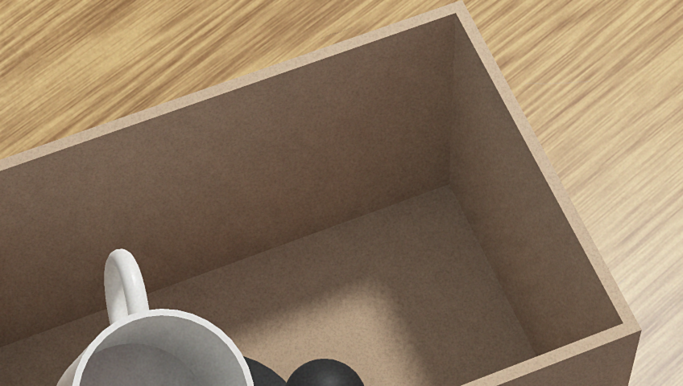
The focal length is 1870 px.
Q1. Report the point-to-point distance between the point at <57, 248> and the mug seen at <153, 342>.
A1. Around 3.2 inches

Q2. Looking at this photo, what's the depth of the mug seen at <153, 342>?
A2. Around 36.6 inches

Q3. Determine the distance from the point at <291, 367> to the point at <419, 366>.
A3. Around 2.7 inches

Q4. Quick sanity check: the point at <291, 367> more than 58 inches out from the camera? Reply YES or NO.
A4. NO

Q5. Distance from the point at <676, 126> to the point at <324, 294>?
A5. Around 9.2 inches

